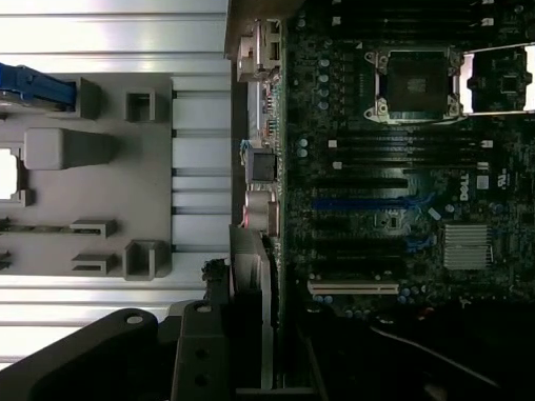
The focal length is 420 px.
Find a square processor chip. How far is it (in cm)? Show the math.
Position in the image: (416, 74)
Opposite edges: (387, 81), (448, 83)
Size in pixels = sqrt((448 - 387)^2 + (83 - 81)^2) = 61 px
Actual size: about 5.9 cm
Distance from the camera = focal length * actual size / size in pixels = 420 * 5.9 / 61 = 40.6 cm
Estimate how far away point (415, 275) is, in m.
0.41
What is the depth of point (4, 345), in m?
0.44
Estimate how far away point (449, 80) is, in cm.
39.9
